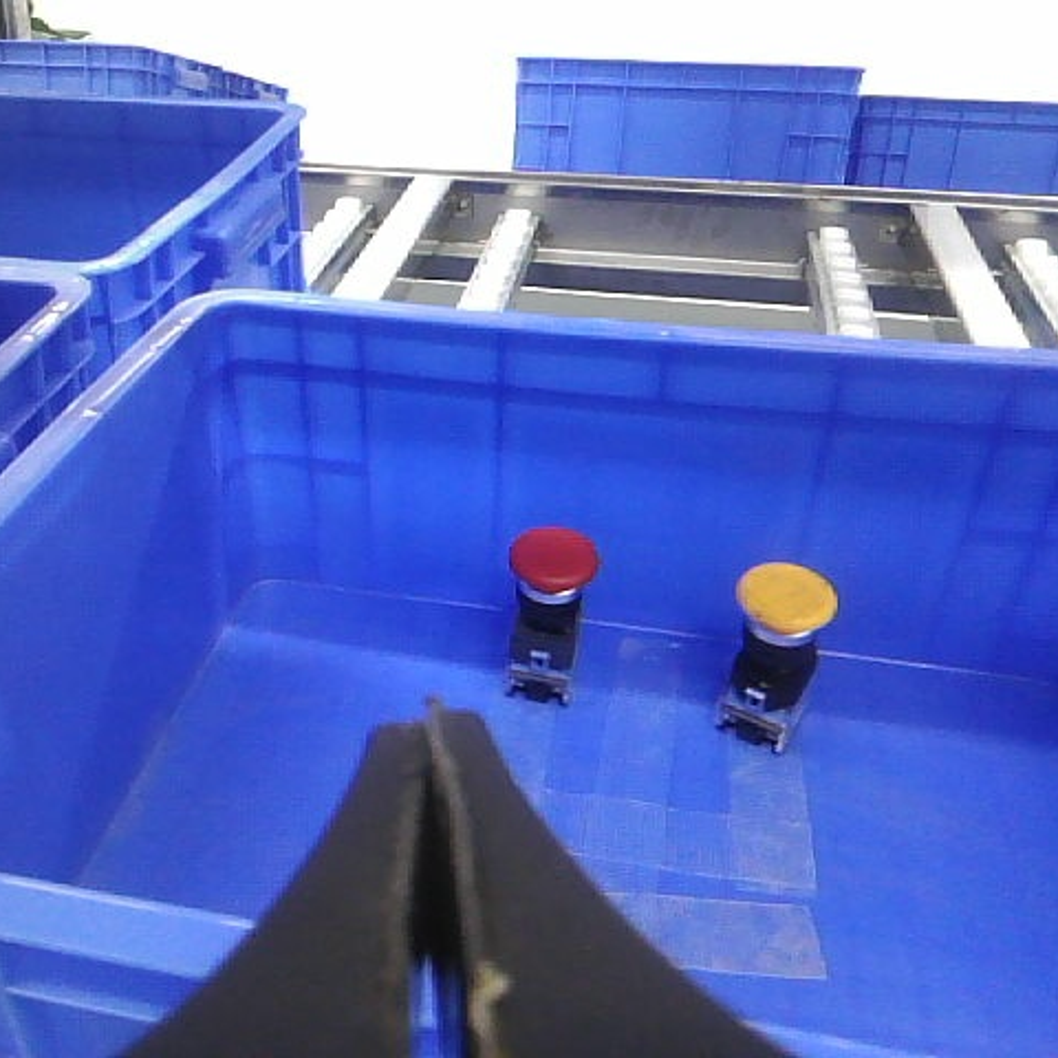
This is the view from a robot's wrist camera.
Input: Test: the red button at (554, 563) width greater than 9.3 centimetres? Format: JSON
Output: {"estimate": false}
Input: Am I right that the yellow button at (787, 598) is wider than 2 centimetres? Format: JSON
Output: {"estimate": true}
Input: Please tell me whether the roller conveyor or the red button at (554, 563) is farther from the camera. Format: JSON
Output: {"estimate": "roller conveyor"}
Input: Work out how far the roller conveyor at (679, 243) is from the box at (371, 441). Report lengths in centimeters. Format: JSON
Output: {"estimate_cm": 75.2}
